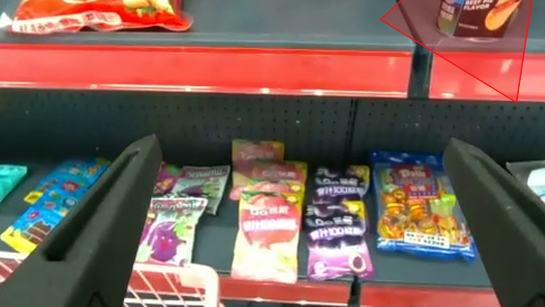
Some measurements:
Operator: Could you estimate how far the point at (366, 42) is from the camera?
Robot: Looks like 12.6 in.
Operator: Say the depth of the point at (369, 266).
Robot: Its depth is about 23.7 in.
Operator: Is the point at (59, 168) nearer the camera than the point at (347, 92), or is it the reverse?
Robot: The point at (347, 92) is nearer.
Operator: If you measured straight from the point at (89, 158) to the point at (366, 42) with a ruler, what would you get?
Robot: Around 26.9 in.
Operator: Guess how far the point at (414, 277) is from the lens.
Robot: Around 23.4 in.
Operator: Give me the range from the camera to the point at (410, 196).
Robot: Around 26.6 in.
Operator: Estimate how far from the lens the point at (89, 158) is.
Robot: It's 31.4 in away.
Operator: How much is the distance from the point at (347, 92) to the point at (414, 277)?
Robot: Just about 16.0 in.
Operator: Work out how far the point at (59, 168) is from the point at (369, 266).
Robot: ~26.0 in
